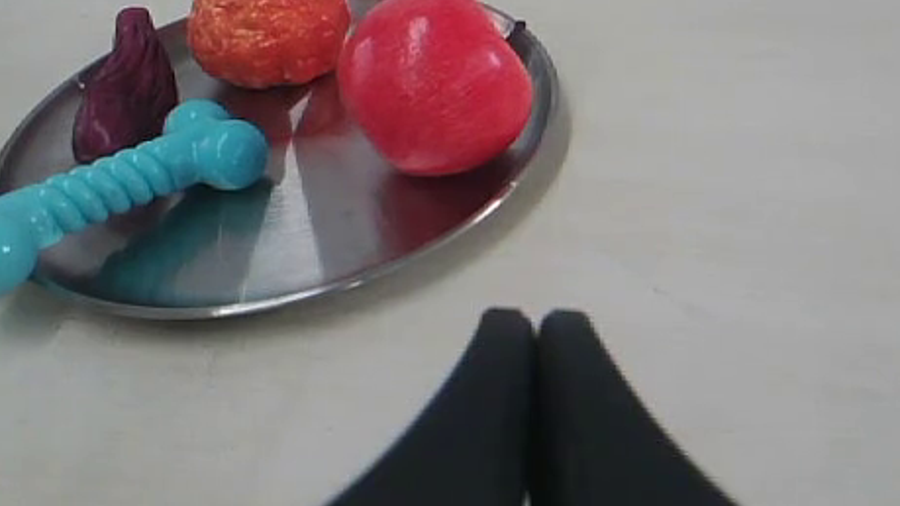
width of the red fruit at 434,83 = 7.1 cm
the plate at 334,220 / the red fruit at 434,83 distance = 7.5 cm
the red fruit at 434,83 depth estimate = 38.5 cm
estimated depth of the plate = 40.7 cm
